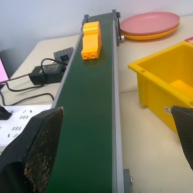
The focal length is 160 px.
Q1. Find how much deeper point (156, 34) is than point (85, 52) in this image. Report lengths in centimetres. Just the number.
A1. 14.0

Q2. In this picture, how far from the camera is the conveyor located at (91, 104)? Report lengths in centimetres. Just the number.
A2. 21.4

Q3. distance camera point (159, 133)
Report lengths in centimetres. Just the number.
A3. 23.4

